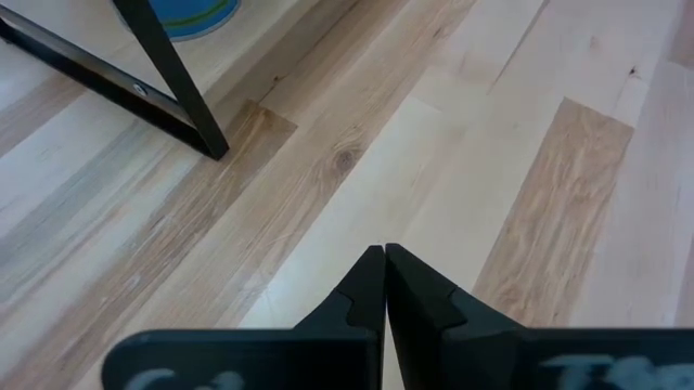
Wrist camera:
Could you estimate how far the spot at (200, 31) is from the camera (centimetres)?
18.0 cm
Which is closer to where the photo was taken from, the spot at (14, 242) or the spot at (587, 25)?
The spot at (14, 242)
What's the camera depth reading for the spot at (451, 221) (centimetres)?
18.9 cm
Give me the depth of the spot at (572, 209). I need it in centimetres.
19.3 cm
